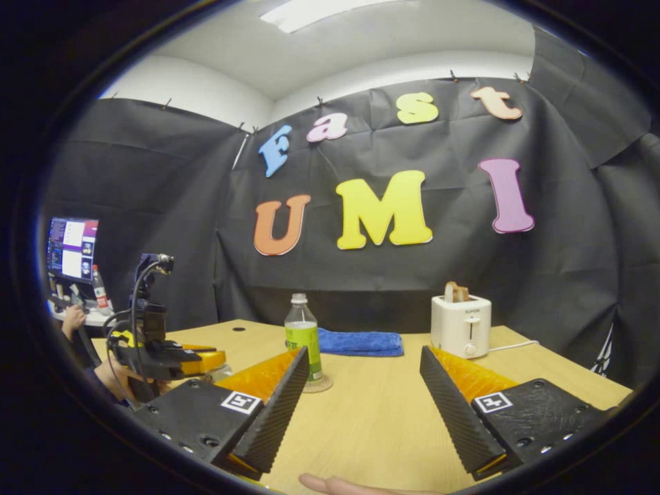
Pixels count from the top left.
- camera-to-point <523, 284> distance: 48.7cm
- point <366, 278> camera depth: 77.0cm
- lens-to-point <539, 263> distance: 45.4cm
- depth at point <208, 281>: 121.1cm
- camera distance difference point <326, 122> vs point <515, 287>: 62.7cm
